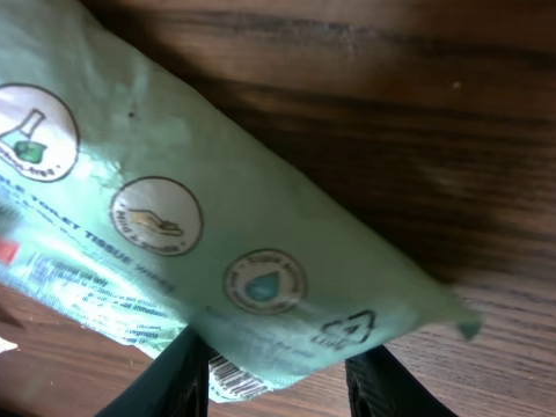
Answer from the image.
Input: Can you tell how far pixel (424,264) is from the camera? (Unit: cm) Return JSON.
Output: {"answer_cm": 7.8}
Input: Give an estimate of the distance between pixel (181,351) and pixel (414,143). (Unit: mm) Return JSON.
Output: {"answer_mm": 60}
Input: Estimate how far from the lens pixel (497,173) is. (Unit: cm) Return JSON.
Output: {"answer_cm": 6.0}
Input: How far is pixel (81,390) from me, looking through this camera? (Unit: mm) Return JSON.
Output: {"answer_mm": 217}
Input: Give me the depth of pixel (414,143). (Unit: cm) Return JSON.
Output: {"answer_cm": 6.2}
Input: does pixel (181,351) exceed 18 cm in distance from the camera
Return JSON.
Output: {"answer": false}
